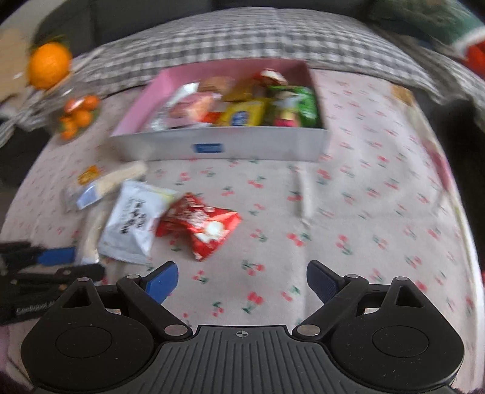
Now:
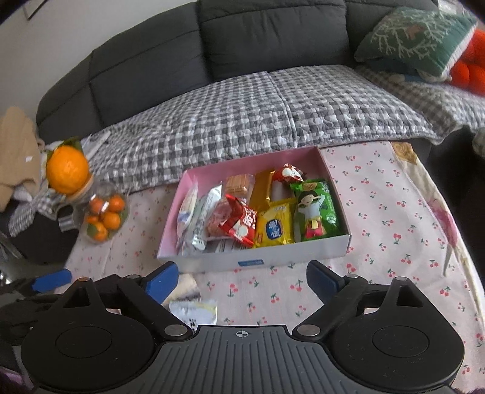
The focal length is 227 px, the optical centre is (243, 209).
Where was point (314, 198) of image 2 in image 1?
[293, 94]
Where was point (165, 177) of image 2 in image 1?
[144, 78]
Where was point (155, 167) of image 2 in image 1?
[136, 68]
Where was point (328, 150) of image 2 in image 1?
[317, 71]
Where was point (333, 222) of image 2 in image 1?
[311, 117]
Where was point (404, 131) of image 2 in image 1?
[405, 76]
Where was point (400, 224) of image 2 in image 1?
[387, 149]
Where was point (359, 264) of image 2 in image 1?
[335, 173]
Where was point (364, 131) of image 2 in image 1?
[361, 63]
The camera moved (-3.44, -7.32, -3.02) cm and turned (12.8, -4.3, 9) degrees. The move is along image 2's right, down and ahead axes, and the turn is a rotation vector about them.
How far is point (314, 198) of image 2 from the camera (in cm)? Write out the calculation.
Same point in image 1: (293, 94)
Lens distortion: too large to triangulate
Depth by eye: about 28.7 cm
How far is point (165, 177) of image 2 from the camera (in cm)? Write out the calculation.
Same point in image 1: (144, 78)
Lens distortion: too large to triangulate
Depth by eye: about 44.8 cm
